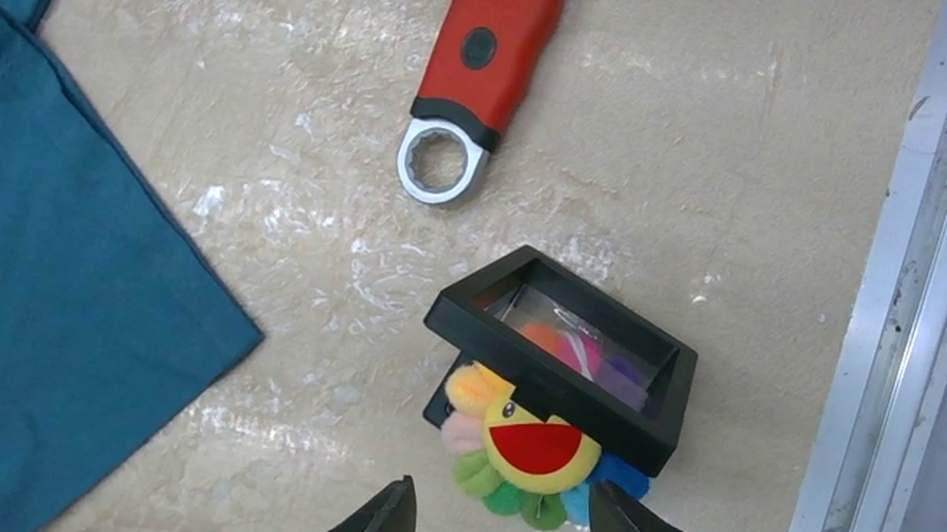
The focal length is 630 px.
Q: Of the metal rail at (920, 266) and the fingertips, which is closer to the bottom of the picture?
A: the fingertips
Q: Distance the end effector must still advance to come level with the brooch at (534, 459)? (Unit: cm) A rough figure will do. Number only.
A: 4
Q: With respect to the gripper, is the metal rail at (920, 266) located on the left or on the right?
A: right
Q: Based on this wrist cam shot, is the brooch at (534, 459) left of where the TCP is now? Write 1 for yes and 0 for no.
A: 0
